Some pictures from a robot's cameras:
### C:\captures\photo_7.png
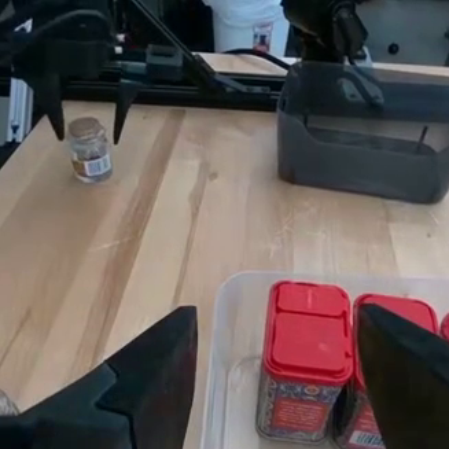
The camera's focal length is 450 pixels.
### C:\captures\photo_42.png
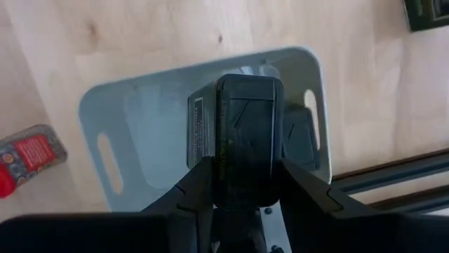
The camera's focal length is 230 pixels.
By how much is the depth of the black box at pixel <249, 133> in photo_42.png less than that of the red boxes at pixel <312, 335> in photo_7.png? 14.7 centimeters
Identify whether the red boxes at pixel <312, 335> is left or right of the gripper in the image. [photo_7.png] right
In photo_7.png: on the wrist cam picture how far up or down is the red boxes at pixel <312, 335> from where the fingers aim down by 7.5 centimeters
